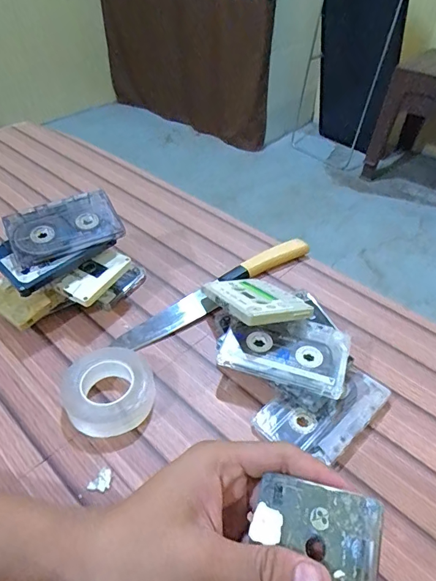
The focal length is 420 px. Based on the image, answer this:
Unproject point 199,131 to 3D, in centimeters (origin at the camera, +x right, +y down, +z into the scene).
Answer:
(-10.7, -94.4, 250.0)

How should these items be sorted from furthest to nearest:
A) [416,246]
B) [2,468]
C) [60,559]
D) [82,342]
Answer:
1. [416,246]
2. [82,342]
3. [2,468]
4. [60,559]

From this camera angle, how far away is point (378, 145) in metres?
2.148

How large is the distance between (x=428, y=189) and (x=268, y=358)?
2.056m

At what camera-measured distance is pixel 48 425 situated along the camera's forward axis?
1.061ft

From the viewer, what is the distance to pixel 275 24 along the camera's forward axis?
206.8cm

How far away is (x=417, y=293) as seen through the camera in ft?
4.954

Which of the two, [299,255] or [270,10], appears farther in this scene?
[270,10]

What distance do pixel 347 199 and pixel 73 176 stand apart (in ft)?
5.461

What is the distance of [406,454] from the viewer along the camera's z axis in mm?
312

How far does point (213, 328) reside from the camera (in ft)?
1.305

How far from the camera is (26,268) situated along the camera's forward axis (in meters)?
0.372

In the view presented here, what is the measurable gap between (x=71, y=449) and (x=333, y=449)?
0.625ft

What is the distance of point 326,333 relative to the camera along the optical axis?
1.173 ft

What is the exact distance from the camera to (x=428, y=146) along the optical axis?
7.357 ft

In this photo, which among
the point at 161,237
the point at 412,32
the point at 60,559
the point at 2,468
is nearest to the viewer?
the point at 60,559

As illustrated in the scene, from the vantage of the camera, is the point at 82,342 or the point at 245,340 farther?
the point at 82,342

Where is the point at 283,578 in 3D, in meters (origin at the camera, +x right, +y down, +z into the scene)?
(0.030, 0.132, 0.193)

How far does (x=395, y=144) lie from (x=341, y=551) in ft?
7.703

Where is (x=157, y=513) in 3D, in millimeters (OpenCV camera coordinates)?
(-30, 112, 210)

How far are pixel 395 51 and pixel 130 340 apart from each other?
215.2cm

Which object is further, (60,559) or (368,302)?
(368,302)

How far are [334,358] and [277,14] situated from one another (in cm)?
222.6
